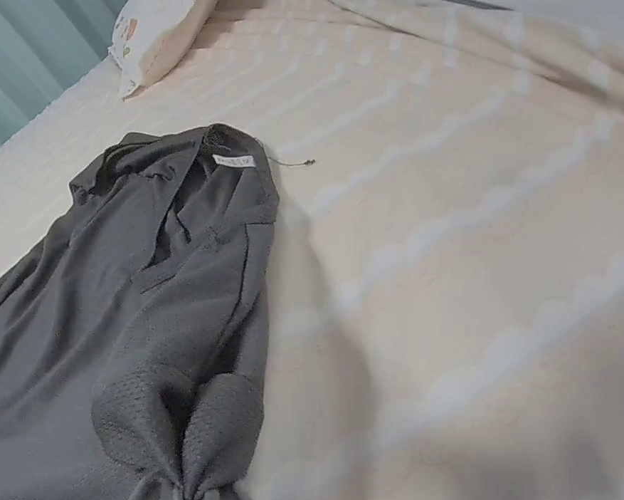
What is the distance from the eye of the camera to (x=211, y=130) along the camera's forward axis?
31.5 cm

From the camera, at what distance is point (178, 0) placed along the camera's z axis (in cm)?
53.4

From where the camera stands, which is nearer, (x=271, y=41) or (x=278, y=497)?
(x=278, y=497)

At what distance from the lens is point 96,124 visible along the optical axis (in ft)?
1.895

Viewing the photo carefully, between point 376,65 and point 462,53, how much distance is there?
84 millimetres

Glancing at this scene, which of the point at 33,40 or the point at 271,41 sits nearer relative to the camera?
the point at 271,41

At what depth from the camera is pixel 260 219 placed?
0.246 metres

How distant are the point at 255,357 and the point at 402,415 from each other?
75 mm

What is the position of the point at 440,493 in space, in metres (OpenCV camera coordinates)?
(0.060, 0.097, 0.140)

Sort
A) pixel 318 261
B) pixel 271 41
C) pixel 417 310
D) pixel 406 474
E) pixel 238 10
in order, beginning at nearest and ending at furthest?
1. pixel 406 474
2. pixel 417 310
3. pixel 318 261
4. pixel 271 41
5. pixel 238 10

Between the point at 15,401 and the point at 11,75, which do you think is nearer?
the point at 15,401

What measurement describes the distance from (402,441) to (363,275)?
0.304 feet

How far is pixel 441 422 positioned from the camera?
157 mm

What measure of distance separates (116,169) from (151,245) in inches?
6.11

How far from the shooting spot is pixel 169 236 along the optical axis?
26.9cm

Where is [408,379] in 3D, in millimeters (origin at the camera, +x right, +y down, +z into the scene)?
(47, 59, 173)

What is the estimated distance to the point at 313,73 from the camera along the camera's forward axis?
15.80 inches

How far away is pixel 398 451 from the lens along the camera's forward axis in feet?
0.504

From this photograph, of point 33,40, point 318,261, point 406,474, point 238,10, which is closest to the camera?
point 406,474

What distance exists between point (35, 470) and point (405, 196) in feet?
0.971

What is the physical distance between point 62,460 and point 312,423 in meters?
0.150

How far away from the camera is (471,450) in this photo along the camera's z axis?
14.7 centimetres

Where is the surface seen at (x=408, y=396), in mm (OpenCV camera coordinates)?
(47, 65, 168)
